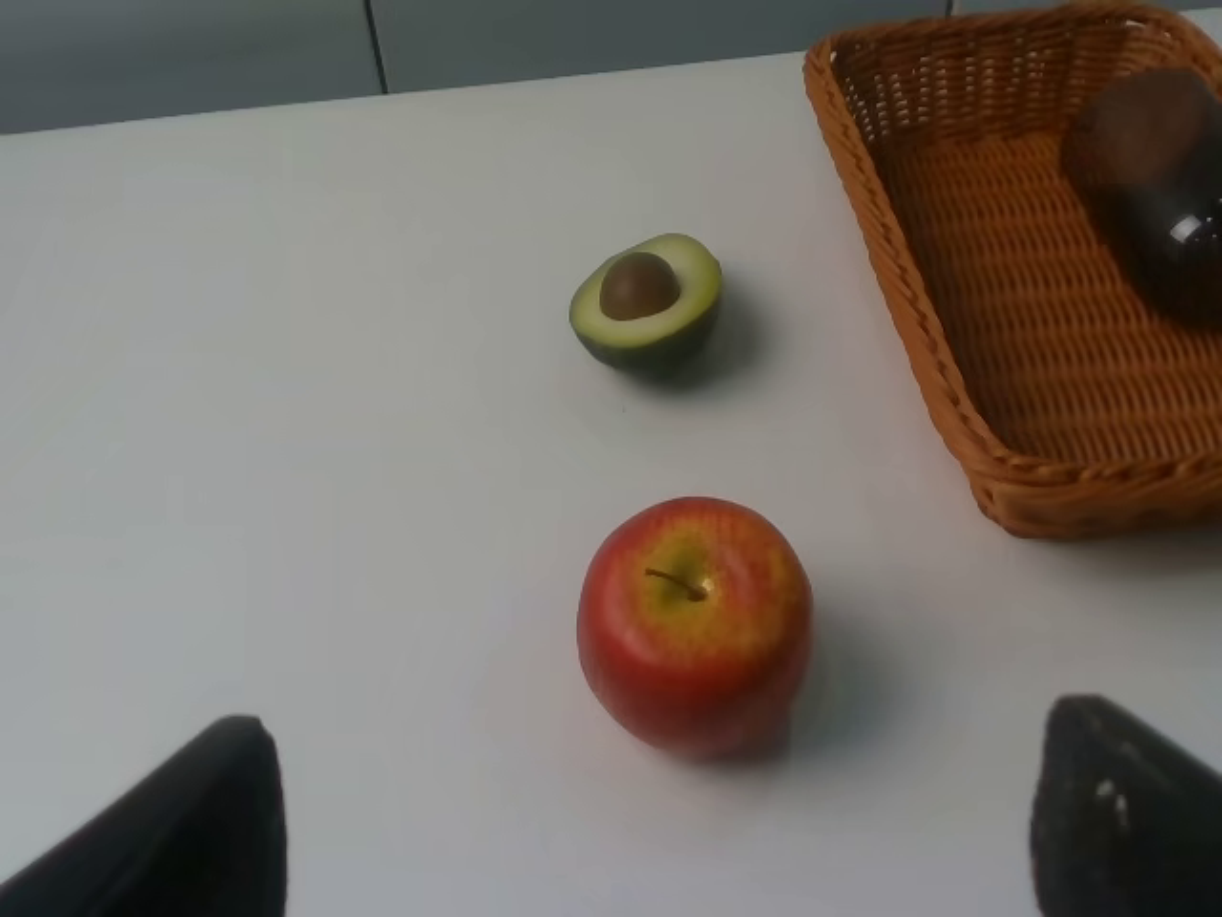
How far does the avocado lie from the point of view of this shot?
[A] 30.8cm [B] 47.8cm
[B]
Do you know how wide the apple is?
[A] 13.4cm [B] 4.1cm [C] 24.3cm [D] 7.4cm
[D]
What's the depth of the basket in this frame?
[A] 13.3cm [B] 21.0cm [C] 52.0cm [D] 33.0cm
[C]
